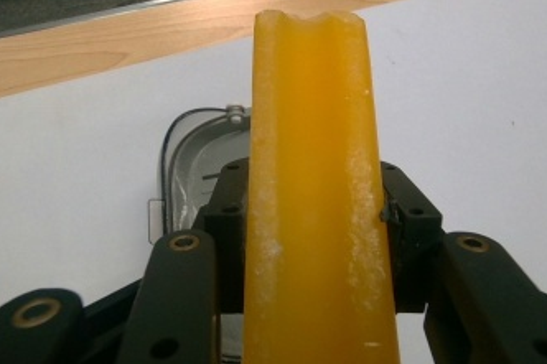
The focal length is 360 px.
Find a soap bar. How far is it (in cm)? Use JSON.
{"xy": [320, 325], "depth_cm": 7.4}
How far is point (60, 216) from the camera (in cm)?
20.9
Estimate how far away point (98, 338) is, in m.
0.065
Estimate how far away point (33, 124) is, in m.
0.224
